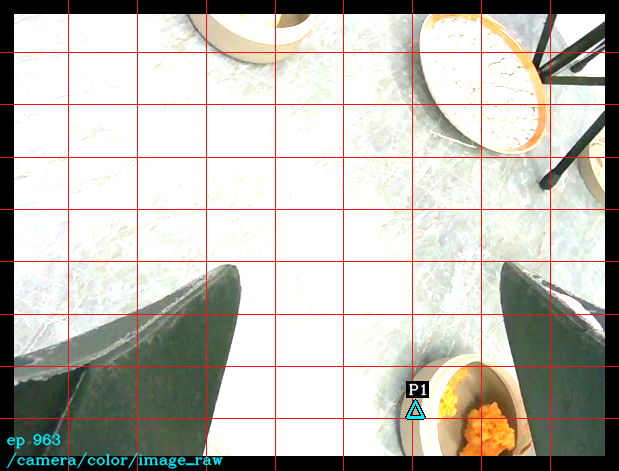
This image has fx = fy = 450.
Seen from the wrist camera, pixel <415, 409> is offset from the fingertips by four centimetres right.
